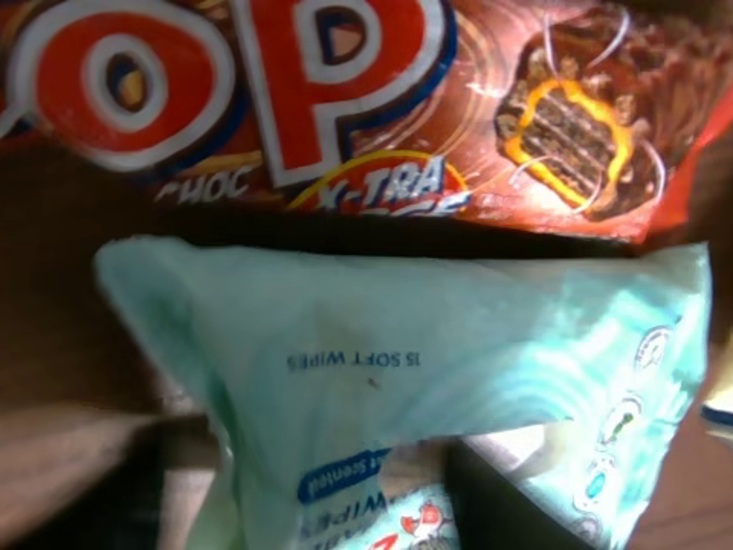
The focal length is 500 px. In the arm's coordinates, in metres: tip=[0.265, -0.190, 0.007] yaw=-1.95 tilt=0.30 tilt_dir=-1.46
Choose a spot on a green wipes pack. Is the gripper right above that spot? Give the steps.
Green wipes pack: pixel (347, 358)
Going straight down, the gripper lands at: (296, 451)
Error right in the picture ~ 0.003 m
Error up in the picture ~ 0.027 m
Picture right, in the arm's axes = (cos(yaw), sin(yaw)) = (cos(-1.95), sin(-1.95)) = (-0.370, -0.929)
Picture up, in the arm's axes = (-sin(yaw), cos(yaw)) = (0.929, -0.370)
Move = error right * picture right + error up * picture up = 0.003 * (-0.370, -0.929) + 0.027 * (0.929, -0.370) = (0.024, -0.013) m
New position = tip + move = (0.265, -0.190) + (0.024, -0.013) = (0.289, -0.203) m
Distance to move = sqrt(0.024**2 + (-0.013)**2) = 0.027 m
Lined up (within 0.02 m)? 0.027 >= 0.02, so no
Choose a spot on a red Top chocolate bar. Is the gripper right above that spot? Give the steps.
Red Top chocolate bar: pixel (506, 113)
Going straight down, the gripper lands at: (296, 451)
Error right in the picture ~ 0.034 m
Error up in the picture ~ 0.062 m
Picture right, in the arm's axes = (cos(yaw), sin(yaw)) = (cos(-1.95), sin(-1.95)) = (-0.370, -0.929)
Picture up, in the arm's axes = (-sin(yaw), cos(yaw)) = (0.929, -0.370)
Move = error right * picture right + error up * picture up = 0.034 * (-0.370, -0.929) + 0.062 * (0.929, -0.370) = (0.045, -0.055) m
New position = tip + move = (0.265, -0.190) + (0.045, -0.055) = (0.310, -0.245) m
Distance to move = sqrt(0.045**2 + (-0.055)**2) = 0.071 m
Lined up (within 0.02 m)? 0.071 >= 0.02, so no
